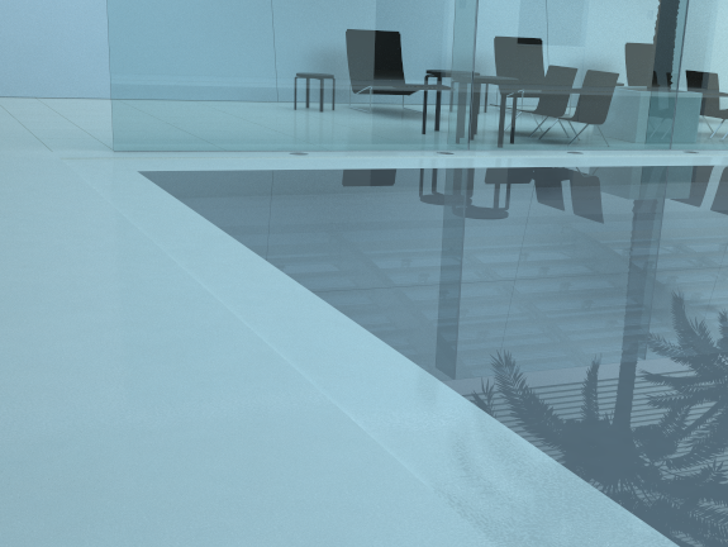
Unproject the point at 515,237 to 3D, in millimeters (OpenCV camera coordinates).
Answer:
(1103, -255, 8023)

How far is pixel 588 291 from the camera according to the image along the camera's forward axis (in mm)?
6456

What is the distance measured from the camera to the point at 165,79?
37.0 feet

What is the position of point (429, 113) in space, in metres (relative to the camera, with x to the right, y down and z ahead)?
(0.74, -1.74, 12.45)

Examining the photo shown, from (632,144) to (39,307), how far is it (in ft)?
31.4

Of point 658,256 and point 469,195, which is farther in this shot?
point 469,195

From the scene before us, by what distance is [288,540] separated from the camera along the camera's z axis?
3.13 metres

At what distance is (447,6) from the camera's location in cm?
1226

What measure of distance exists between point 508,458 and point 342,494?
719mm

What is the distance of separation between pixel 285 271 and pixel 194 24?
5.33m

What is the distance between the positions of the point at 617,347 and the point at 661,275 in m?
1.80

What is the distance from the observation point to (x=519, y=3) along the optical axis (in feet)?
41.2

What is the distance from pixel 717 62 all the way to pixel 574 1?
224 cm

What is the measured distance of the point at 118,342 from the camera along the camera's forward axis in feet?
16.3

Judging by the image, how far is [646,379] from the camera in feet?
15.9

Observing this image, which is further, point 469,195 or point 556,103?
point 556,103

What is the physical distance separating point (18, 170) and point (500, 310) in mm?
5424

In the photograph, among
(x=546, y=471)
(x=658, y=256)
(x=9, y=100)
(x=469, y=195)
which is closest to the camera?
(x=546, y=471)

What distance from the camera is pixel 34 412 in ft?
13.4

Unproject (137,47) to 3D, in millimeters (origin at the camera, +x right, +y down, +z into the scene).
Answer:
(-2159, -2138, 11123)

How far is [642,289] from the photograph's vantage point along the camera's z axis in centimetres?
657

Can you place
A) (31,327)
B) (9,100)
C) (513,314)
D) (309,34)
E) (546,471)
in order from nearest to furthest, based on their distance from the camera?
(546,471), (31,327), (513,314), (309,34), (9,100)
